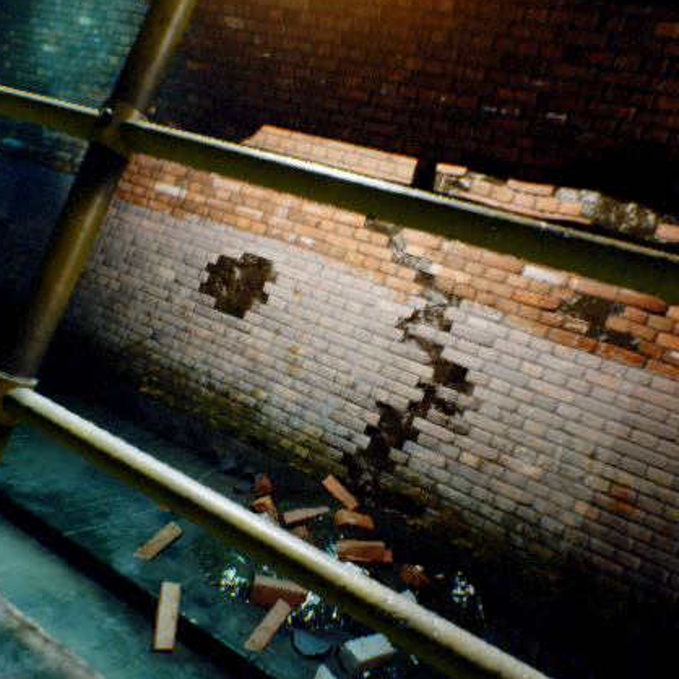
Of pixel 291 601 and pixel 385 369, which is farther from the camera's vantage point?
pixel 385 369

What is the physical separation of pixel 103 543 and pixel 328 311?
7.44 ft

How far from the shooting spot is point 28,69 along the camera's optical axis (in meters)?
5.99

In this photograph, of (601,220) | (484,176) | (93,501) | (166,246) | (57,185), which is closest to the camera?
(93,501)

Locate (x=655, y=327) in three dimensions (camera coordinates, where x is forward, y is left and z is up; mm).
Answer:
(3372, -2049, 71)

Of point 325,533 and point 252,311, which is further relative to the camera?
point 252,311

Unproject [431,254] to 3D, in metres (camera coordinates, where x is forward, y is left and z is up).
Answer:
(3.95, -0.69, 0.63)

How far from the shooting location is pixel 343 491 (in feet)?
12.1

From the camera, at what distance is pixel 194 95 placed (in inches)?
192

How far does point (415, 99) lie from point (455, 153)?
0.52 metres

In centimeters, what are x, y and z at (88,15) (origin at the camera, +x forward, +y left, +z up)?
(584, 271, 348)

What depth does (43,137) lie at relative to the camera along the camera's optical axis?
5694 mm

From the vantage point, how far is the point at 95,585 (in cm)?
264

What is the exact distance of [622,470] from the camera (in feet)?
10.8

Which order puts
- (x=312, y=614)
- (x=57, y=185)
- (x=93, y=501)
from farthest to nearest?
(x=57, y=185), (x=93, y=501), (x=312, y=614)

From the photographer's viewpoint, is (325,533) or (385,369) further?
(385,369)

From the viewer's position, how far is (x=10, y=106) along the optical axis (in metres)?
0.94

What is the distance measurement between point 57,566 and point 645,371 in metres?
3.67

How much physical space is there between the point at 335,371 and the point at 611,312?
6.49ft

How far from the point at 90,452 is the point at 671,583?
11.8 feet

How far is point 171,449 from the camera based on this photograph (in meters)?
4.11

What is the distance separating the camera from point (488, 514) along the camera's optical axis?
11.4 ft

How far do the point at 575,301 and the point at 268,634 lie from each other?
2.79 metres
